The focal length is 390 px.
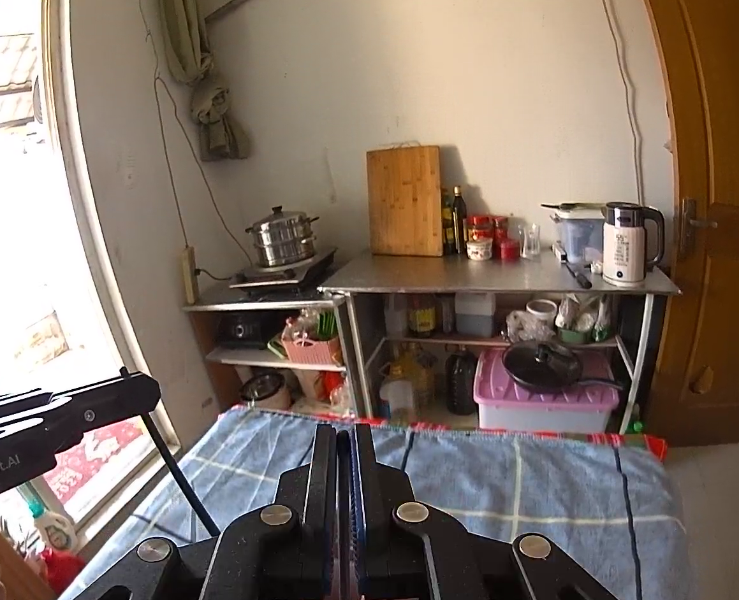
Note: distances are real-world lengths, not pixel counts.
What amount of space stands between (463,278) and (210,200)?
3.835 ft

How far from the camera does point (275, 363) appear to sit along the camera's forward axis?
1.516 metres

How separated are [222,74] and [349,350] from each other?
57.55 inches

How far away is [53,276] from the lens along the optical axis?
248.5 cm

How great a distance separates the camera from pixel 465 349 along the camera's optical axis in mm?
1655

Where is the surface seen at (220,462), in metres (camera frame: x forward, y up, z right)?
(0.587, -0.271, -0.248)

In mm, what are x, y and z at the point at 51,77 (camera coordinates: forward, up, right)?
(919, 887, -1145)

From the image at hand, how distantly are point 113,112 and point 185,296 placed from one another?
0.850 metres

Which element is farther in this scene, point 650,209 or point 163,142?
point 163,142

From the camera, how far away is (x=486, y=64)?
4.238ft

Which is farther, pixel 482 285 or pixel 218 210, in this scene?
pixel 218 210

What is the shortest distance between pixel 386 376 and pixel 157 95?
1557 millimetres

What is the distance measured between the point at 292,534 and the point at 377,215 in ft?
5.255

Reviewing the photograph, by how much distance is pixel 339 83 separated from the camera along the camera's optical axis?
4.919ft

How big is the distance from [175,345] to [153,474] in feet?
1.903

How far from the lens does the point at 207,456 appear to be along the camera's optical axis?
0.601 m

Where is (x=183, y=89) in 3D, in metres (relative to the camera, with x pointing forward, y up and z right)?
(1.451, 0.982, -0.811)

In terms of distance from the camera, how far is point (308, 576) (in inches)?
2.33

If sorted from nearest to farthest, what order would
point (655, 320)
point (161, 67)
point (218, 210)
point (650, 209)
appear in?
1. point (650, 209)
2. point (655, 320)
3. point (161, 67)
4. point (218, 210)

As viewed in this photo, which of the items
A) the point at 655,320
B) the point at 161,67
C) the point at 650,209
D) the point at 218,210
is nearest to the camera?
the point at 650,209

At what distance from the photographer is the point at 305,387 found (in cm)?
180.2

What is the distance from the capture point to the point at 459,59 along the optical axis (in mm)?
1319
